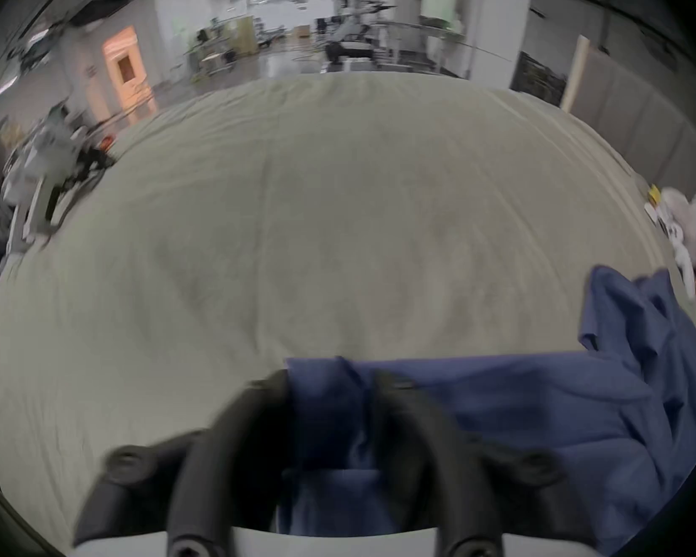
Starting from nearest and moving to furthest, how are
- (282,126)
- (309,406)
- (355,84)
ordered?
(309,406), (282,126), (355,84)

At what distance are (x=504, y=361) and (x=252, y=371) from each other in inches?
5.07

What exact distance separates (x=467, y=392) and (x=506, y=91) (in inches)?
32.25

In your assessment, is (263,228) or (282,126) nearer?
(263,228)

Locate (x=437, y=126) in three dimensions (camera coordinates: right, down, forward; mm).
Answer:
(115, -189, 246)

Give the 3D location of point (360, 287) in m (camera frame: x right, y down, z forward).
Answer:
(0.007, 0.005, 0.128)

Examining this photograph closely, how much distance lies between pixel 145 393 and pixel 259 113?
1.171 feet

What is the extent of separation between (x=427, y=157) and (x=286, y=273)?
0.17 meters

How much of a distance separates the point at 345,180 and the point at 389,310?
0.11m

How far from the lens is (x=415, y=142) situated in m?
0.22

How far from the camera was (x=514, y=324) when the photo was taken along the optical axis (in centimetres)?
11.6

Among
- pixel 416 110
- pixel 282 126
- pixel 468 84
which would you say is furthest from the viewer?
pixel 468 84

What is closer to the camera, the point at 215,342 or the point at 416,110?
the point at 215,342

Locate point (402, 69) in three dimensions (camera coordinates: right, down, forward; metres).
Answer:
(0.797, -2.853, 2.386)

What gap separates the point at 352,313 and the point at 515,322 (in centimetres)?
9.6

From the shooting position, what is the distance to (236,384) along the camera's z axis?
0.10 m

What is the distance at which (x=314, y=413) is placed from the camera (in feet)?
0.30

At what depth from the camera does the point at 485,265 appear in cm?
13.7

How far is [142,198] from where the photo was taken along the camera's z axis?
0.18 metres

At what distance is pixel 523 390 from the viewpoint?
98 mm

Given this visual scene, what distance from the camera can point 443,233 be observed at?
0.491ft

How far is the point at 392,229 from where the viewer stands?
150mm

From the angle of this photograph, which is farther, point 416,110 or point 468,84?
point 468,84
